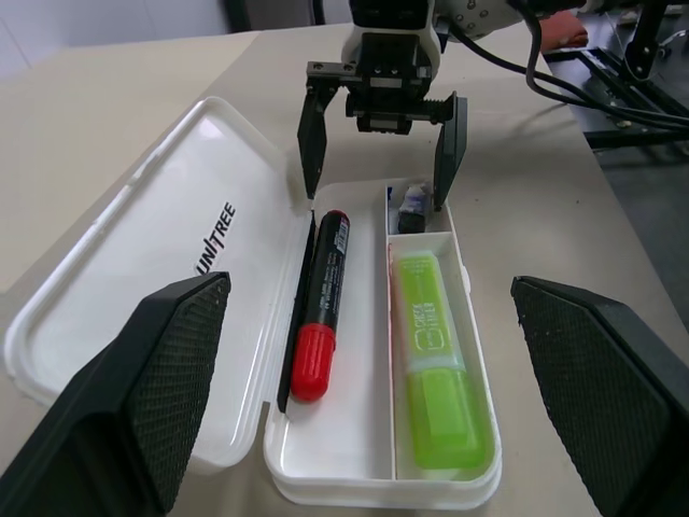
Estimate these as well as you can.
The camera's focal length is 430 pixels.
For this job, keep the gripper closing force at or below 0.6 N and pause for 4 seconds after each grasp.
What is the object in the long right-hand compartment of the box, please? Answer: A lime-green highlighter.
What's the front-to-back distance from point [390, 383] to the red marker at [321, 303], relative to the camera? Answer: 3.2 cm
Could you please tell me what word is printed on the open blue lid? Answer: The lid is white; it says UNITREE.
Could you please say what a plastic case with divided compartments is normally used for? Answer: It is normally used to store and organise small items.
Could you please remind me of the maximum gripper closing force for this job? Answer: The maximum gripper closing force is 0.6 N.
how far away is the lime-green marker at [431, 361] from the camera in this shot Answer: 18.3 cm
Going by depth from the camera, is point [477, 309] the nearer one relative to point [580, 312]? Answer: no
